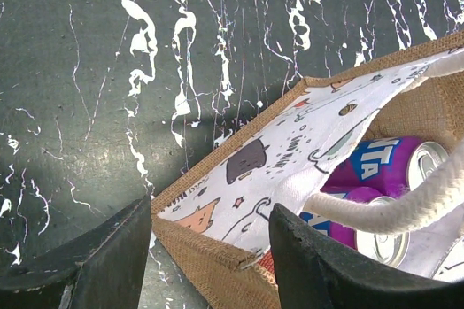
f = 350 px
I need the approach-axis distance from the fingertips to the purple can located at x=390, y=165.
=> Estimated 9 cm.
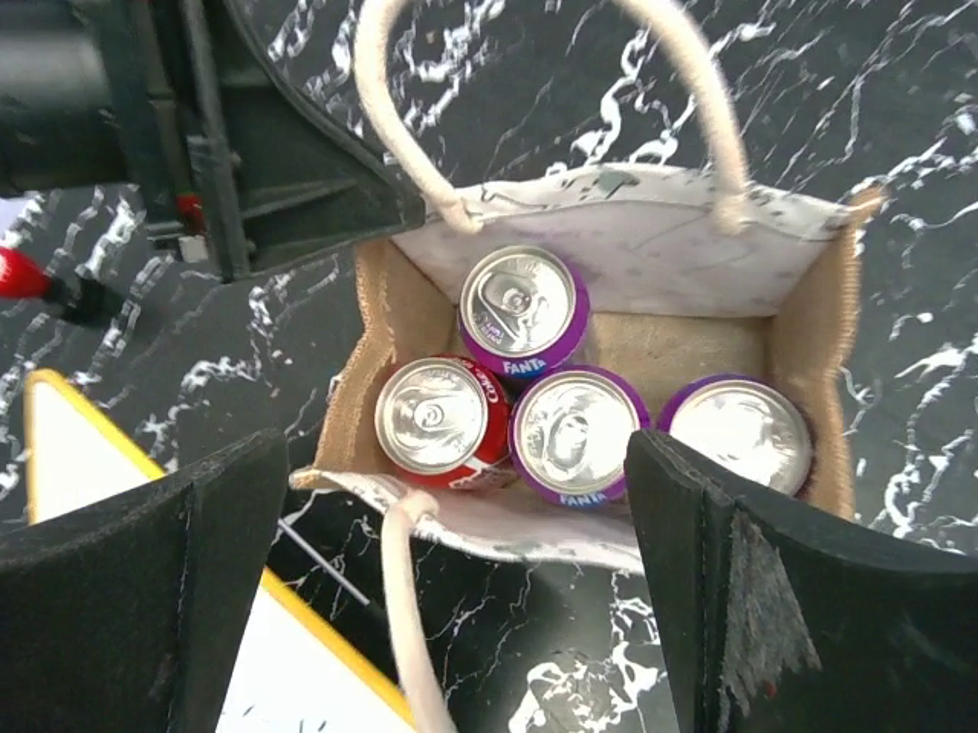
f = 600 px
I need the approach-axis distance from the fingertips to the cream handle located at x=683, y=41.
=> Estimated 11 cm.
